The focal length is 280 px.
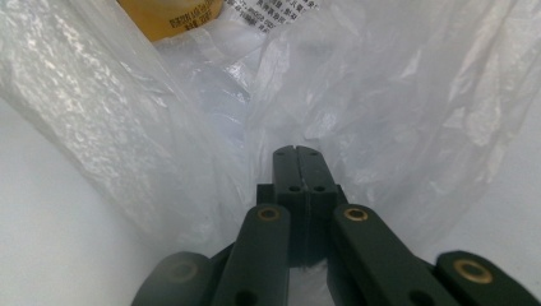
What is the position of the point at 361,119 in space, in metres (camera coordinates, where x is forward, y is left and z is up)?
(0.137, -0.045, 0.017)

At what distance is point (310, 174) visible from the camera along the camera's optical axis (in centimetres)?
8.5

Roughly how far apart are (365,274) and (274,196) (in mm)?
32

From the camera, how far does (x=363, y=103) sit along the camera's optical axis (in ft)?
0.457

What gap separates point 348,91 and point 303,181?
0.254 ft

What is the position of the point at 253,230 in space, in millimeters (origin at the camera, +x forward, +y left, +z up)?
(63, 4, -18)

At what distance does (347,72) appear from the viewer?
14.3cm

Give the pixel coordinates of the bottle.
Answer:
[169,13]

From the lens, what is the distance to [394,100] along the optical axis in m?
0.139

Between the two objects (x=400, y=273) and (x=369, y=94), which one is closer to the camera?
(x=400, y=273)

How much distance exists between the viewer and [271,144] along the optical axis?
0.125 metres

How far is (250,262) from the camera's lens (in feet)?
0.179

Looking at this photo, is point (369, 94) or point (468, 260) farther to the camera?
point (369, 94)

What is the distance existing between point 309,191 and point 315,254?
0.018 metres

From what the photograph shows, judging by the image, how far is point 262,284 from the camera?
50mm

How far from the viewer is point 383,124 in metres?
0.136
